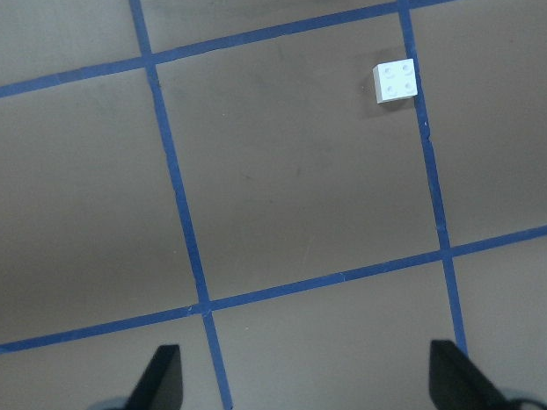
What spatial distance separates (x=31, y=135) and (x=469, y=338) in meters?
0.46

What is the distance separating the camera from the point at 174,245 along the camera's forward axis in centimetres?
38.9

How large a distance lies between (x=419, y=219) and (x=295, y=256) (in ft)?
0.41

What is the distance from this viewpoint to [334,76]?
1.248 ft

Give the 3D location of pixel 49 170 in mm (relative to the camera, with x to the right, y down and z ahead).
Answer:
(-208, -32, 380)

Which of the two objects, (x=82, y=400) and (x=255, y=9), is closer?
(x=255, y=9)

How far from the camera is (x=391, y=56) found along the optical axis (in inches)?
14.97

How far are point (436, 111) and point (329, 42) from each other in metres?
0.12

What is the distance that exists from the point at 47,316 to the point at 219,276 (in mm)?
169

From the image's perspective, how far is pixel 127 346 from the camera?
395 mm

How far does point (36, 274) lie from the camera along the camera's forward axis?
1.271 ft

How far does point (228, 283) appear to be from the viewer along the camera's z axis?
0.39 meters

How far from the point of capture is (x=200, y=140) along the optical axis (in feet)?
1.25

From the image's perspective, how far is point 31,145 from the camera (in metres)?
0.38

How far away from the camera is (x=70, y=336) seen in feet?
1.29

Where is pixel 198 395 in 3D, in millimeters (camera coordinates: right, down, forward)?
(-74, 188, 401)

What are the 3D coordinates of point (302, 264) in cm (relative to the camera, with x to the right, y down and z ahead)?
(2.8, 5.8, 39.4)

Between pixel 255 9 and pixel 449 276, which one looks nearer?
pixel 255 9

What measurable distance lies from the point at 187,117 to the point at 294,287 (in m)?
0.19

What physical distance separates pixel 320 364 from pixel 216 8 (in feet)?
1.16
